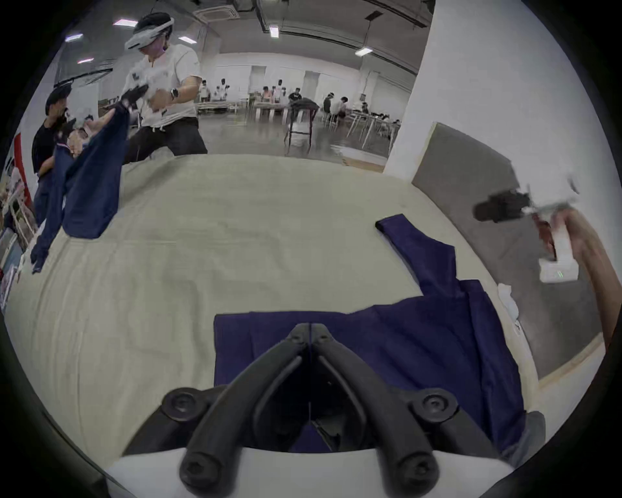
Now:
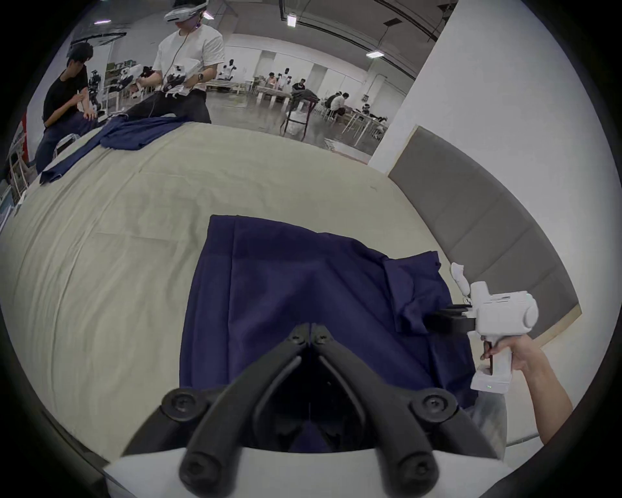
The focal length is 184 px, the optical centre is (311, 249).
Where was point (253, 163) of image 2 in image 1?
[258, 204]
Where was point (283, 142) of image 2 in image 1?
[290, 164]
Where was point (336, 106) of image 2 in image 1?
[336, 110]
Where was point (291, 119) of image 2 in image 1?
[293, 131]
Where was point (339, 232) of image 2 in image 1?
[383, 291]
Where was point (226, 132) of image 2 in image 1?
[223, 163]
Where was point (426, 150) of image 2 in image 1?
[450, 148]
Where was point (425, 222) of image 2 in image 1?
[463, 235]
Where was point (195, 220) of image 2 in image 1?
[195, 316]
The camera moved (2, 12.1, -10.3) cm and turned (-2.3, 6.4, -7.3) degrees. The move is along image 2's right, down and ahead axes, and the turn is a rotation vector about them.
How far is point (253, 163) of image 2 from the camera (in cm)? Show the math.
Match in image 1: (258, 204)
Lens distortion: too large to triangulate
Estimated depth: about 51.6 cm
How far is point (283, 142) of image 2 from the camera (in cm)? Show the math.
Match in image 1: (290, 164)
Lens distortion: too large to triangulate
Estimated depth: about 75.1 cm
